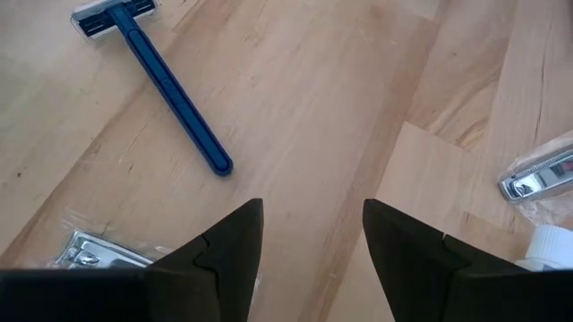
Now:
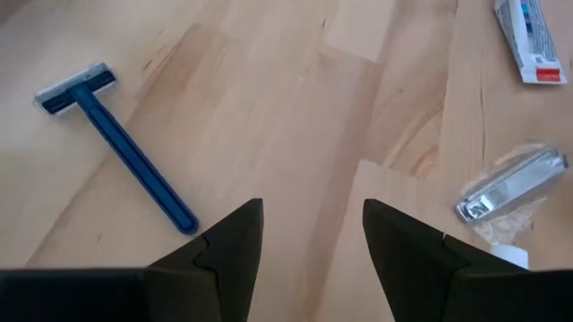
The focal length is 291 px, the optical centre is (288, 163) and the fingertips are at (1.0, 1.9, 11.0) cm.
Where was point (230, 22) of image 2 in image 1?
out of view
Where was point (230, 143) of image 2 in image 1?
[270, 88]
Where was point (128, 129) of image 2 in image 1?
[166, 59]
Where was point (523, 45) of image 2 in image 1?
out of view
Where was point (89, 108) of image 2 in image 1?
[128, 31]
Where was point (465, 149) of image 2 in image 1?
[517, 125]
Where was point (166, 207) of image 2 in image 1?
[202, 143]
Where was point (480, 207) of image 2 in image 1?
[526, 185]
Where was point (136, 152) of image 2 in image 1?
[173, 82]
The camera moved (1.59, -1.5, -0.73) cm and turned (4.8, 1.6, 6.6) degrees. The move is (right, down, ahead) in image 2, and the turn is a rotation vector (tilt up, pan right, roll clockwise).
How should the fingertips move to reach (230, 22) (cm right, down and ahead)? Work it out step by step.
Match in image 1: out of view, so can't triangulate
Estimated depth ≈ 21.0 cm
Right of the camera ≈ -4.3 cm
Down from the camera ≈ -10.3 cm
From the fingertips = (right, down, depth) − fingertips = (-4.3, -10.3, 21.0) − (1.0, 1.9, 11.0) = (-5.3, -12.2, 10.0) cm
Would the fingertips close on that exact spot? no
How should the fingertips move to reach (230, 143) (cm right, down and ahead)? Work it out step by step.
Match in image 1: (270, 88)
Lens distortion: small
Without the rotation = (270, 88) rotated by (-4.8, -1.6, -6.6) degrees = (255, 116)
Shift in y = 116 − 143 = -27 px
Pixels from centre = 116 − 163 = -47 px
Depth = (focal length × move down − pixels from centre × move ahead) ÷ shift = (291 × (-1.5) − (-47) × (-0.73)) ÷ (-27) = (-436.5 − 34.31) ÷ (-27) = -470.81 ÷ (-27) = 17.4 cm
Right of the camera = (x − centre x) × depth ÷ focal length = (230 − 288) × 17.4 ÷ 291 = -3.5 cm
Down from the camera = (y − centre y) × depth ÷ focal length = (143 − 163) × 17.4 ÷ 291 = -1.2 cm
From the fingertips = (right, down, depth) − fingertips = (-3.5, -1.2, 17.4) − (1.0, 1.9, 11.0) = (-4.5, -3.1, 6.4) cm
Would the fingertips close on that exact spot? no
